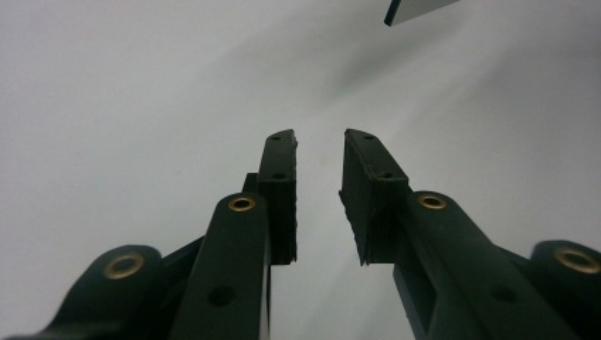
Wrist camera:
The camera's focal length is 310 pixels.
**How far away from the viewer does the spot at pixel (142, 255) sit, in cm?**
6.2 cm

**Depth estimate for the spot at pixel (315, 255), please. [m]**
0.162 m

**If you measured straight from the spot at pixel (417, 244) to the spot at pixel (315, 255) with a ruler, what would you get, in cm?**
9.9 cm

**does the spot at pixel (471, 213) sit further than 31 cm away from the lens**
no

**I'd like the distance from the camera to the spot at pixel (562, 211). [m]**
0.192 m

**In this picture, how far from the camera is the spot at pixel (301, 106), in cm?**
22.3 cm

